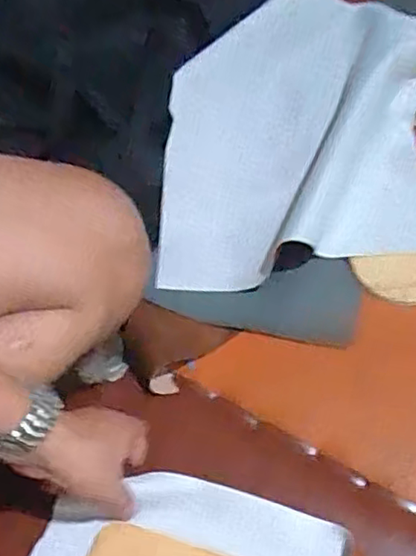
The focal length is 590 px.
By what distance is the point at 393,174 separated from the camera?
2.451 ft

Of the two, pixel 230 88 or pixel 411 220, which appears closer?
pixel 411 220

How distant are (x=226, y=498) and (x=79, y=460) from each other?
0.497 feet

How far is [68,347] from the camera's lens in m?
0.502

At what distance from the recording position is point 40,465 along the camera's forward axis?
1.451 ft

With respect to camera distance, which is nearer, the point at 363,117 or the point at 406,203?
the point at 406,203

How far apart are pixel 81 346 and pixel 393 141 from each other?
490 millimetres

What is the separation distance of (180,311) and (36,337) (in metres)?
0.204

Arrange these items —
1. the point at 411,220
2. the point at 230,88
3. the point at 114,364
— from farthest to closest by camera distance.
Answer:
the point at 230,88
the point at 411,220
the point at 114,364

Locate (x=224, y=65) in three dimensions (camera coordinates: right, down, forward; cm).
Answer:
(2.8, -25.5, 81.2)

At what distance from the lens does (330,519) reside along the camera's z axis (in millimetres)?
516

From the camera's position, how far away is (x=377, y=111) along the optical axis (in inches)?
31.45

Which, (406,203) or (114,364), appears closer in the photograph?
(114,364)

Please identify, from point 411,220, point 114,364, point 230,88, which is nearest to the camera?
point 114,364

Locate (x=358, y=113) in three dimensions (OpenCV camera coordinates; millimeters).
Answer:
(199, -209, 801)

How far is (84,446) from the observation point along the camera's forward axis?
460 mm

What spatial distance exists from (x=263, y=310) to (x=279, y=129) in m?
0.260

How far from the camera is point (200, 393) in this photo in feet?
2.026

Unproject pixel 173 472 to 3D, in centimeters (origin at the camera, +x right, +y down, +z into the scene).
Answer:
(-3.3, 18.3, 54.7)

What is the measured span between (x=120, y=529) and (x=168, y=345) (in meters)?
0.198

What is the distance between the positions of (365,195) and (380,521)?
15.72 inches

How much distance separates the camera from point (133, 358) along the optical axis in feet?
2.108

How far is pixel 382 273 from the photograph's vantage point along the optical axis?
66.2 cm
